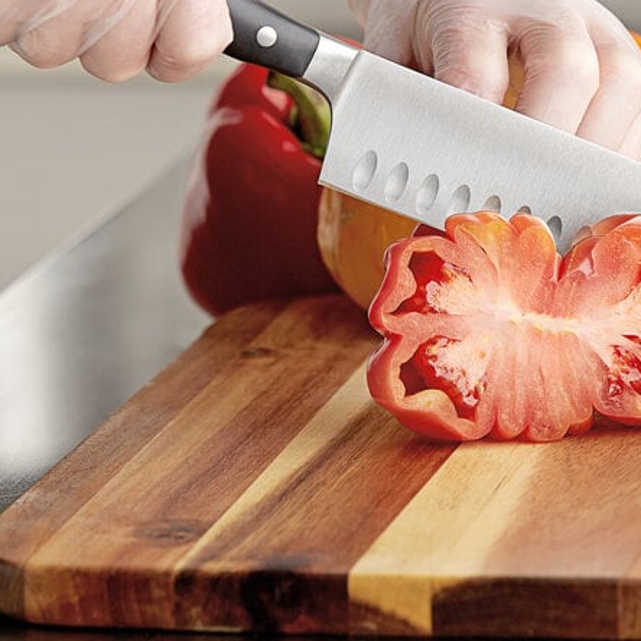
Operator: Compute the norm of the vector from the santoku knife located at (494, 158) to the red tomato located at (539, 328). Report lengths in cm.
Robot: 7.4 centimeters.
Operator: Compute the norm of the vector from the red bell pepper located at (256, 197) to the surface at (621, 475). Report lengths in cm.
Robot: 26.7 centimeters.
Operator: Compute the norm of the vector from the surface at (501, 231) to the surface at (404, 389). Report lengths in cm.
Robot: 6.2 centimeters.
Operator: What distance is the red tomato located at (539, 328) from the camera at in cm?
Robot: 87.2 centimeters.
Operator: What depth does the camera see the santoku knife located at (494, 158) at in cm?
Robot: 91.6 centimeters.
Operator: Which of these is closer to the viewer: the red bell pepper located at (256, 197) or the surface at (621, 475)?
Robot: The surface at (621, 475).
